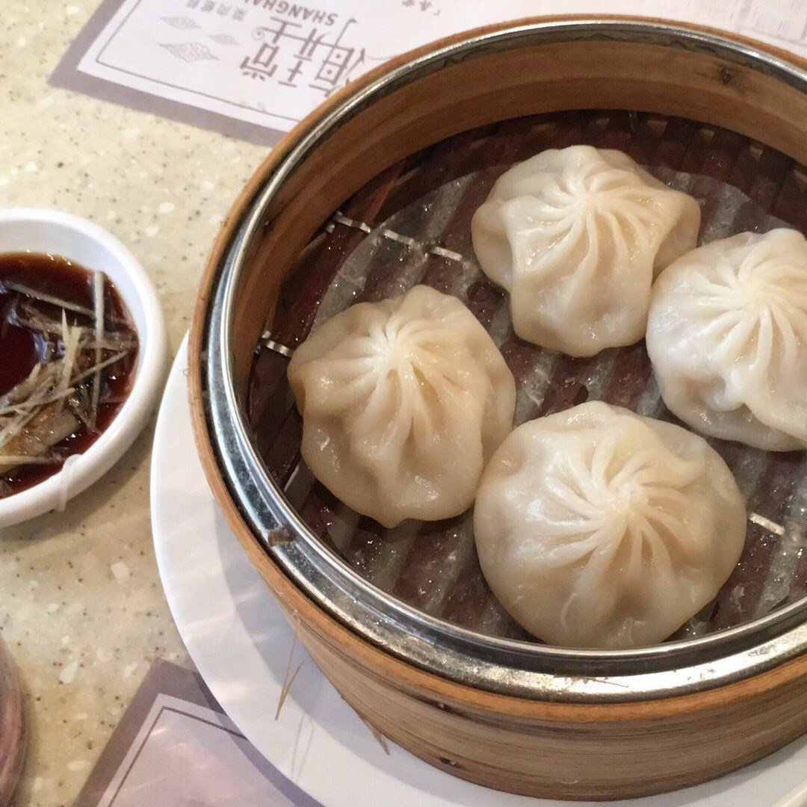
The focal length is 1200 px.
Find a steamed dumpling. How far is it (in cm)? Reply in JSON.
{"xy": [607, 527], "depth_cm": 24.7}
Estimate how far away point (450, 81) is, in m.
0.281
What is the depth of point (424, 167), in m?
0.302
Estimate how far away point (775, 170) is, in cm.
29.0
